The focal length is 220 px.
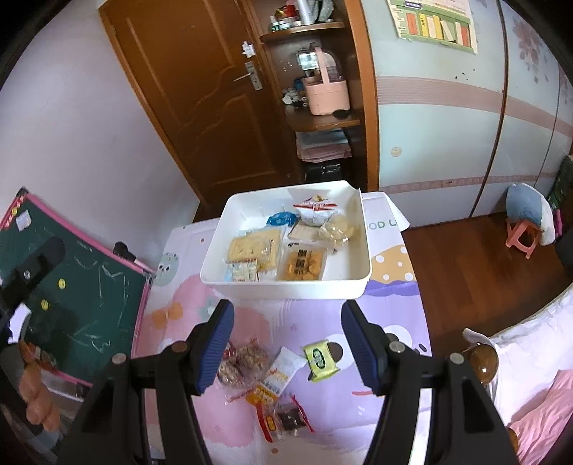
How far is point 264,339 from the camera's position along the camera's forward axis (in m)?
0.387

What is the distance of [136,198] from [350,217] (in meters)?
1.207

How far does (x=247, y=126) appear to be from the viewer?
124.7 cm

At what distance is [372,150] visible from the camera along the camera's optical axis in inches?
30.88

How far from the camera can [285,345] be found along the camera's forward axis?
371 mm

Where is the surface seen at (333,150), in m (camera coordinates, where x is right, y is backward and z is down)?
(0.245, -1.068, -0.510)

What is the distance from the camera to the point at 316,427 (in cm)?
26.7

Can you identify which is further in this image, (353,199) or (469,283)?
(469,283)

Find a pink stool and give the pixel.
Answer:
(520, 242)

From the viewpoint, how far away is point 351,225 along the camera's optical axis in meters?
0.435

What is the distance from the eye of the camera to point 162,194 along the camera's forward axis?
1.296 m

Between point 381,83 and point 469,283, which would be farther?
point 469,283

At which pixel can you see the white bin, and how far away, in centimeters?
(286, 288), 36.7 centimeters

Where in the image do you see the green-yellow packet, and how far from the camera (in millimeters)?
(320, 360), 325 millimeters

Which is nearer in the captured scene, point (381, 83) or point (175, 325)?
point (175, 325)

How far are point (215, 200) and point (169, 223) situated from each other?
1.735 ft

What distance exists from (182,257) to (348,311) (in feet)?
1.890

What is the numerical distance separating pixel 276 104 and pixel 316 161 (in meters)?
0.473

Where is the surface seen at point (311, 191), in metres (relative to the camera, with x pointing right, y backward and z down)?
(0.056, -0.489, -0.126)

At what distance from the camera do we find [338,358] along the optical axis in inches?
13.10
